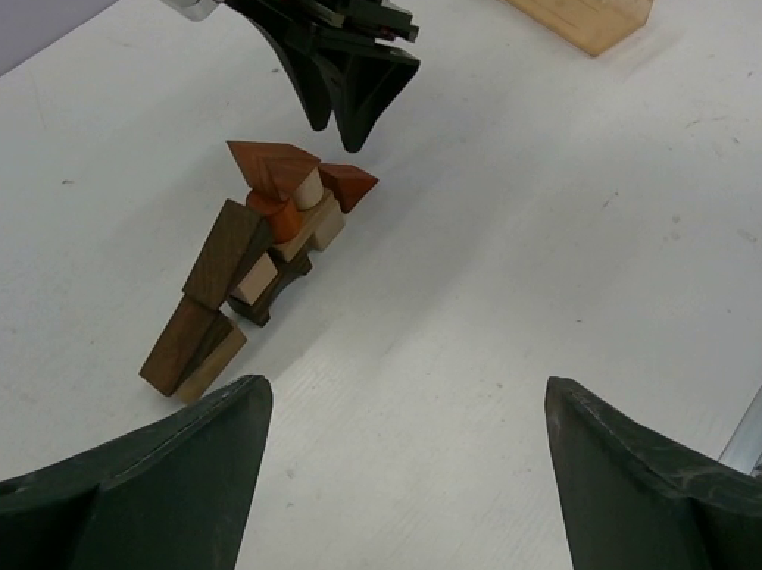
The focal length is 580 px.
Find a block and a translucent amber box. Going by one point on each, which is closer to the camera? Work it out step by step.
Block: at (239, 238), depth ≈ 34.9 cm
Translucent amber box: at (595, 6), depth ≈ 48.4 cm
Compare the depths: 34.9 < 48.4
Closer: block
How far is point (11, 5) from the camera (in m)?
0.532
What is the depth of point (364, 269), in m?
0.428
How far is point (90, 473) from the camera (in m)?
0.083
